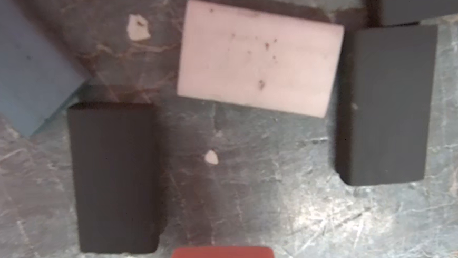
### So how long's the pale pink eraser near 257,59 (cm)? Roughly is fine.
4

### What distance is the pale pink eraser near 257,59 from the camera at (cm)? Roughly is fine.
10

